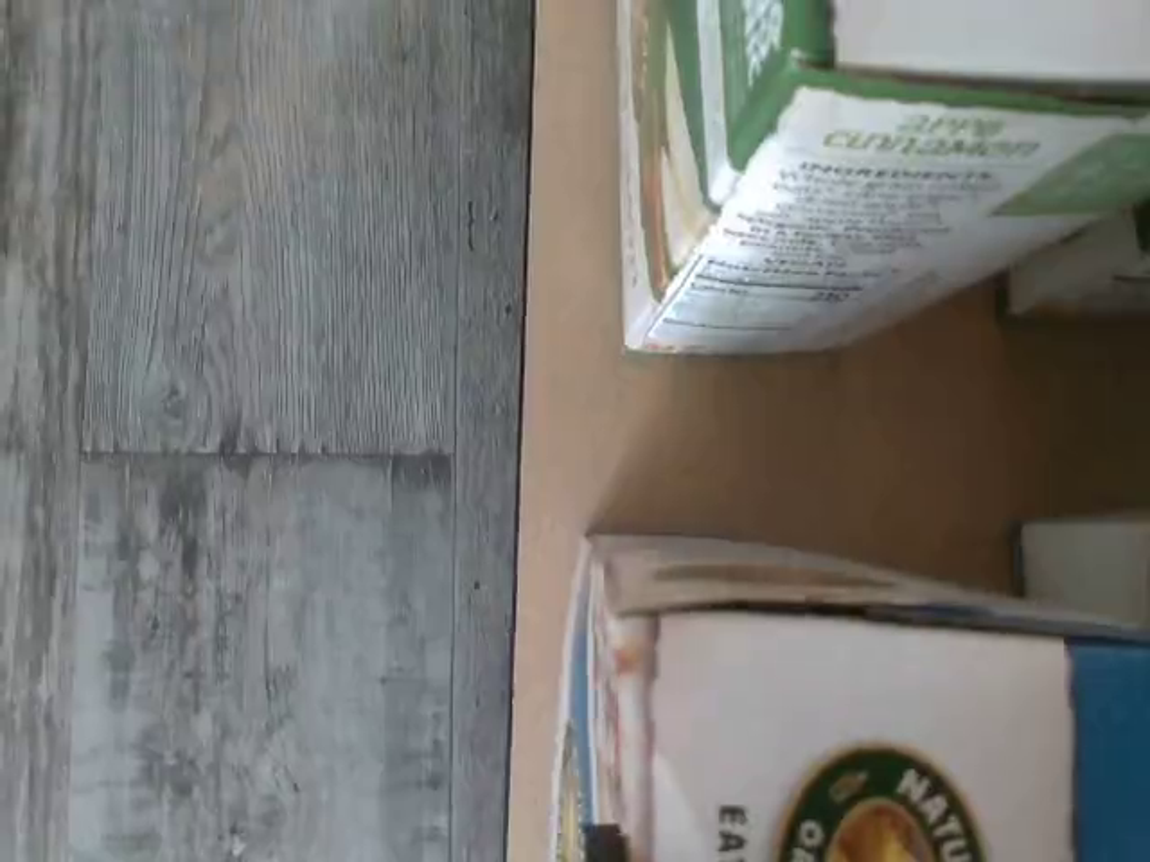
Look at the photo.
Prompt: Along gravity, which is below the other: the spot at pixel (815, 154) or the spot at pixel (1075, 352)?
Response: the spot at pixel (1075, 352)

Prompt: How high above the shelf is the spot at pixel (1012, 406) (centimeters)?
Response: 0.0 cm

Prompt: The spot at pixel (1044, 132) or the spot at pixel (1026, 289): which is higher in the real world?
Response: the spot at pixel (1044, 132)

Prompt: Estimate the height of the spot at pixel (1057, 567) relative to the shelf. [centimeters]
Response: 2.7 cm

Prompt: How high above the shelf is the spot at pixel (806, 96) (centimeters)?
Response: 19.7 cm

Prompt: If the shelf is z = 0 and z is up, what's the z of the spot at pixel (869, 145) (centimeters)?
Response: 18.5 cm

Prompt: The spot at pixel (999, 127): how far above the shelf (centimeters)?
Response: 19.1 cm

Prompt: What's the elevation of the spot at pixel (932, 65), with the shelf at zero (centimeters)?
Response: 20.1 cm

